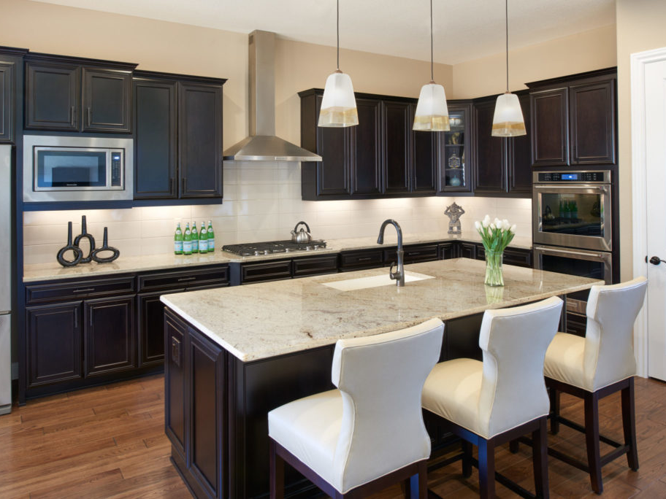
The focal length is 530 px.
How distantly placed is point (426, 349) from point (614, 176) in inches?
132

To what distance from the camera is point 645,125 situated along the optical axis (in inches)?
164

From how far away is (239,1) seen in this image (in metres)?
4.29

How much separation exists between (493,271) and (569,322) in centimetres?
220

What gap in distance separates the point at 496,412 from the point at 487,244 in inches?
48.2

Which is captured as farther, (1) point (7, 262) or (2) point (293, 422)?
(1) point (7, 262)

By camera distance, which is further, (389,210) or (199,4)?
(389,210)

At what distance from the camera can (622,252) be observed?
4392mm

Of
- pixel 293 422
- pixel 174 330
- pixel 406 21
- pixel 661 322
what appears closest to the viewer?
pixel 293 422

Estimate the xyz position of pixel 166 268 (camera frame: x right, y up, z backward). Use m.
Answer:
(-1.36, -0.16, -4.28)

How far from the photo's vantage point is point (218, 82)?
4.73 meters

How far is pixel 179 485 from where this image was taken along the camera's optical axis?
2.72 meters

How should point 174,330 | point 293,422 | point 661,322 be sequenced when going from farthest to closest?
point 661,322 > point 174,330 > point 293,422

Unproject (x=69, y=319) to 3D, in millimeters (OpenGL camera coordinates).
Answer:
(-1970, -522, -3904)

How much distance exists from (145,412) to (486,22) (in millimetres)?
4537

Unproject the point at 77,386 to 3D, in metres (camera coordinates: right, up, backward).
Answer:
(-1.98, -1.06, -4.05)

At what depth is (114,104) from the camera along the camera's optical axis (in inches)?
161

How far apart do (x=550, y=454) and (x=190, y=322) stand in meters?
1.99

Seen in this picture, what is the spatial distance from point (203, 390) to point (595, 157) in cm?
385

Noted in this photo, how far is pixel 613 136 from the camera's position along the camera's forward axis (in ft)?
14.6

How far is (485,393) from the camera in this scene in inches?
86.1

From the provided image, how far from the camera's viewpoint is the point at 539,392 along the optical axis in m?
2.36
